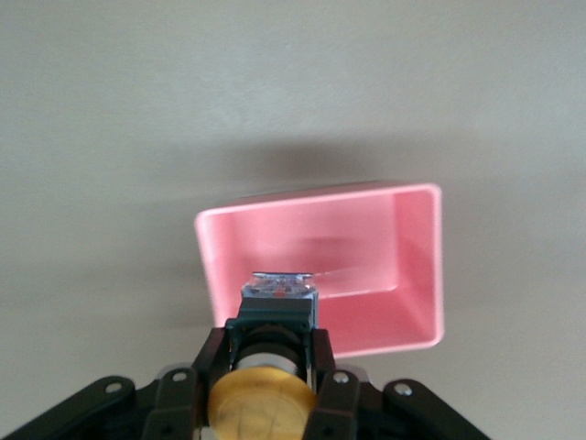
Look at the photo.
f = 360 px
[request] Distance of pixel (546, 254) from the lens, in metres? Number only.
[reply] 0.298
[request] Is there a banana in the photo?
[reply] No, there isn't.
[request] Can you tell how far pixel (280, 88) is from the camera, in metres? Number only.
[reply] 0.262
[request] The spot at (261, 397) is how far from the camera, in metres? Number only.
[reply] 0.115
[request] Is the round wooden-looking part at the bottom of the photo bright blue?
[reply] No, the round part at the bottom is a yellowish tan.
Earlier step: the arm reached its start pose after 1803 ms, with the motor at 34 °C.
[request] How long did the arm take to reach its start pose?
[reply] 1803 ms
[request] What's the range from the camera to pixel (502, 267), in metres? Number only.
[reply] 0.300
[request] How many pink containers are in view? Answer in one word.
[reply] One
